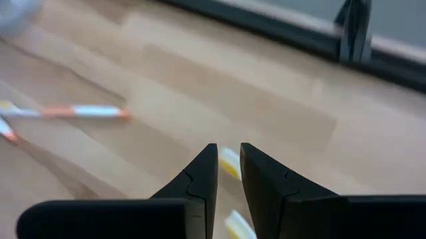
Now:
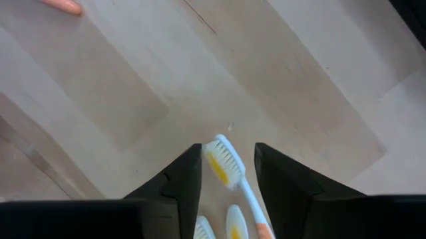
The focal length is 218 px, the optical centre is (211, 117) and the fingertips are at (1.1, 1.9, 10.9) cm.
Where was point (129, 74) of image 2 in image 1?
[163, 138]
